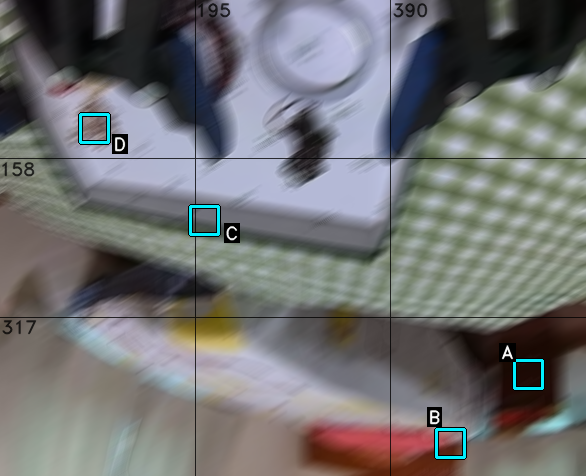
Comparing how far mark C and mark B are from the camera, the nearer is mark C.
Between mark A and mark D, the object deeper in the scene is mark A.
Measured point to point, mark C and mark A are 196.7 centimeters apart.
